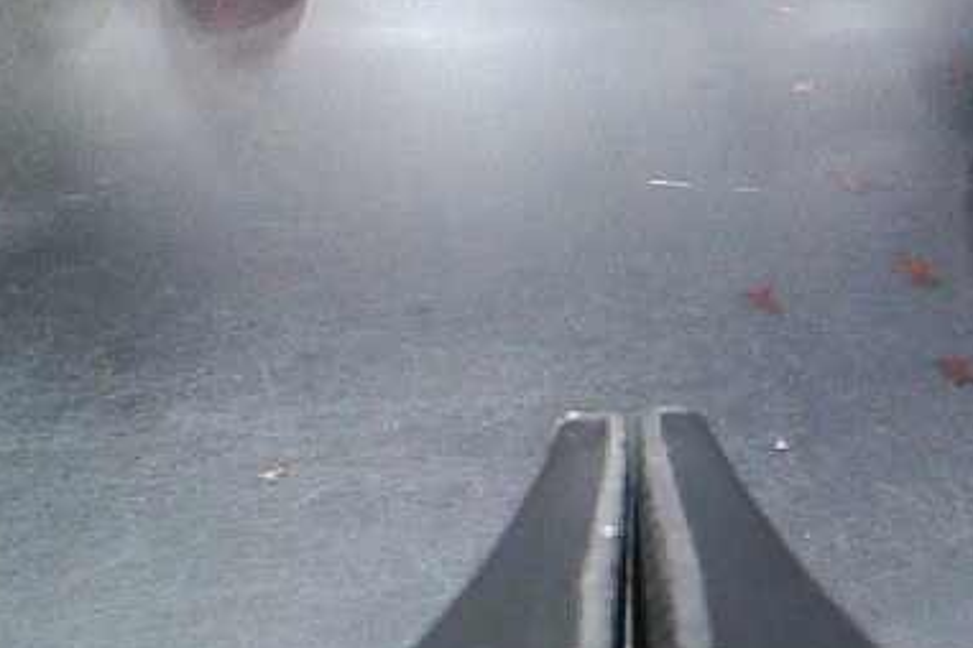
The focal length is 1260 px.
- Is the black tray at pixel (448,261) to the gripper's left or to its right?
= left
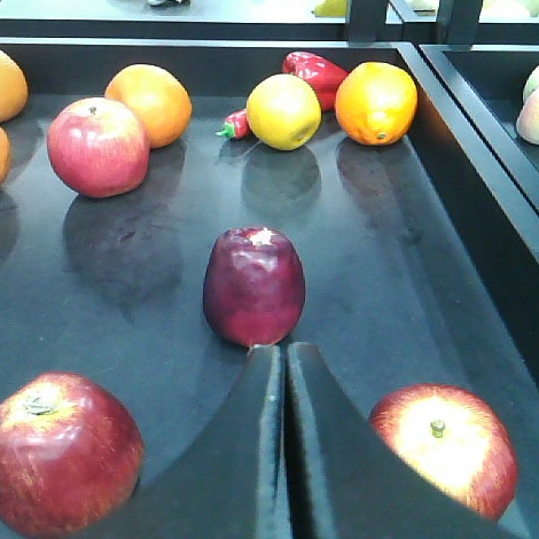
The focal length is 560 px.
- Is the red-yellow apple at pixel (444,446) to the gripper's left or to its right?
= right
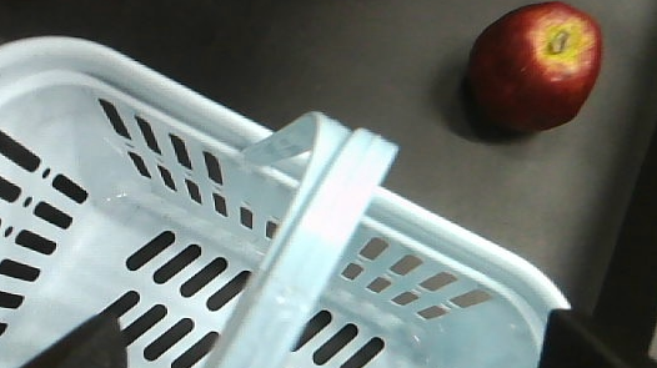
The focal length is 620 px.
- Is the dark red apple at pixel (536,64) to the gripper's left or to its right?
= right
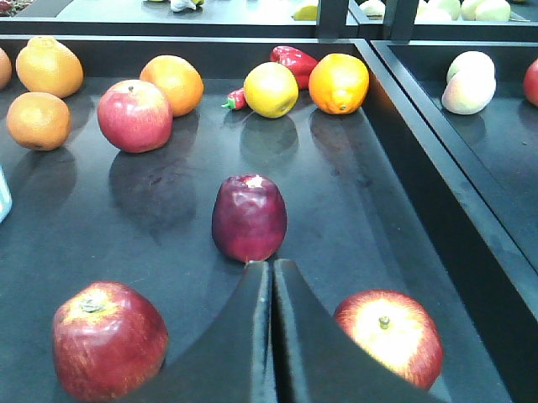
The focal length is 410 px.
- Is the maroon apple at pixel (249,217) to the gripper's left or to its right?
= left
